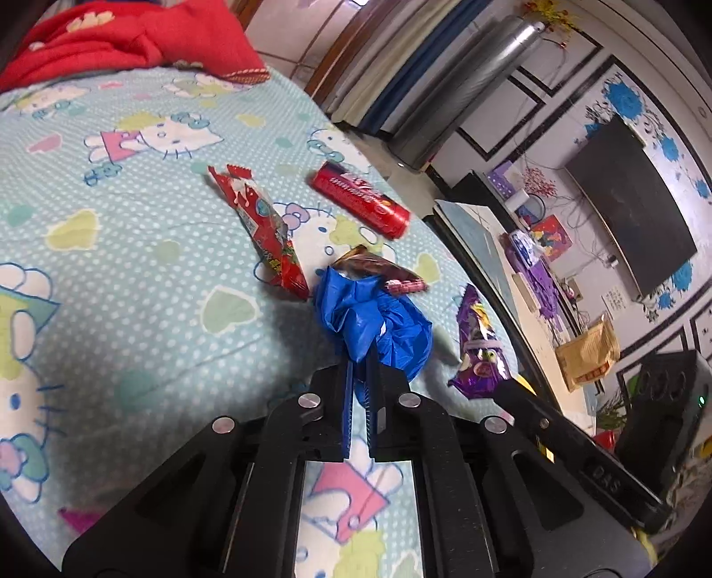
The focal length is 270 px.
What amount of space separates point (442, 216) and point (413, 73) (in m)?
1.477

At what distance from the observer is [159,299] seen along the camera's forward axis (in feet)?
0.351

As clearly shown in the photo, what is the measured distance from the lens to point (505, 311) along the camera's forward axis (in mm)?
722

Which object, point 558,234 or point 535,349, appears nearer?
point 535,349

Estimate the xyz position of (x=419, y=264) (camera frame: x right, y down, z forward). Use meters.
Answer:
(0.061, -0.018, 0.259)

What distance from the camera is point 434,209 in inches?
31.60

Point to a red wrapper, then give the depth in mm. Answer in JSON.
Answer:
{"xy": [266, 235], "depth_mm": 154}

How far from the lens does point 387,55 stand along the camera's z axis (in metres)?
1.348

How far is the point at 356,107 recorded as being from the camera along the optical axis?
5.462ft

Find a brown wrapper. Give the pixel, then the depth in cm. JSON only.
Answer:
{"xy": [382, 271], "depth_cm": 15.1}

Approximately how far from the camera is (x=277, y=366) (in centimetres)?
12.7

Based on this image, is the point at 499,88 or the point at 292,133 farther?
the point at 499,88

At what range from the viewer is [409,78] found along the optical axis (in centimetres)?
153.8

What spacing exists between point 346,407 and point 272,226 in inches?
4.42

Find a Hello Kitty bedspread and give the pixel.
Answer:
(111,276)

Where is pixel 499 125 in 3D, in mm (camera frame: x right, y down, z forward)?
(1219, -1338, 1798)

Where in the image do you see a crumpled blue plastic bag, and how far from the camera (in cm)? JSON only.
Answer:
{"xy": [378, 324], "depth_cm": 12.3}

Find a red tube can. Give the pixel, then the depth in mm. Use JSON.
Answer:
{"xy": [360, 206], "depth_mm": 232}

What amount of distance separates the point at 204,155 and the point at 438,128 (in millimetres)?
2222

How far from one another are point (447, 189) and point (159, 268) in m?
2.530

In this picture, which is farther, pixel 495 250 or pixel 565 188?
pixel 565 188

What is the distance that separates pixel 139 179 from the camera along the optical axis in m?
0.128
